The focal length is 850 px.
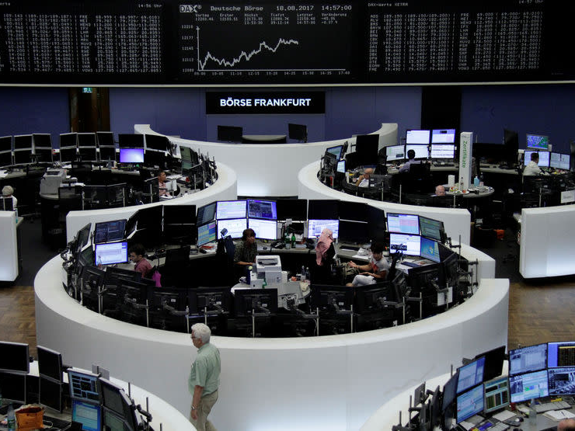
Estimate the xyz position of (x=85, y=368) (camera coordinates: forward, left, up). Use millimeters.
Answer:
(7896, 1875, -1418)

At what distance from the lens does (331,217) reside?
11131mm

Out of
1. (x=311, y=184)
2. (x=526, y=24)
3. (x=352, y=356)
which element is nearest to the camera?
(x=352, y=356)

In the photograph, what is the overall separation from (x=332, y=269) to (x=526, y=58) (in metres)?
7.72

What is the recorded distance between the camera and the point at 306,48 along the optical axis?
15.9 metres

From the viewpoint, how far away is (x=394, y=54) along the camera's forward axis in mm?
15885

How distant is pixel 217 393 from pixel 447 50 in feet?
34.1

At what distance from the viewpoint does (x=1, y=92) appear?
18.2 m

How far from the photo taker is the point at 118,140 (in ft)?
57.2

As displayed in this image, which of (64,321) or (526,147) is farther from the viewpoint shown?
(526,147)

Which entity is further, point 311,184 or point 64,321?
point 311,184

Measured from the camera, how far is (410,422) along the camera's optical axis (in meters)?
6.02

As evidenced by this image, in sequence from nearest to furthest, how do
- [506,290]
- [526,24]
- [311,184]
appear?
1. [506,290]
2. [311,184]
3. [526,24]

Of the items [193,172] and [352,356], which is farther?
[193,172]

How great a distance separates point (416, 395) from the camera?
19.5ft

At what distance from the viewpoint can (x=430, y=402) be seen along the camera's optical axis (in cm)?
605

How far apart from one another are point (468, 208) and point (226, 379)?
7.38 meters

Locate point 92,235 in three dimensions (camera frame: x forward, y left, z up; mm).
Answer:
(10178, 2334, -241)

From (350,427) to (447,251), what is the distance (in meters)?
2.77

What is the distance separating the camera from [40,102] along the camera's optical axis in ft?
60.5

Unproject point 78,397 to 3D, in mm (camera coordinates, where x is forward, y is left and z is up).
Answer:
(6379, 1561, -1367)

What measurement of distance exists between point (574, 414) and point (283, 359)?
2.40 meters

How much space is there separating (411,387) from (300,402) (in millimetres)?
986
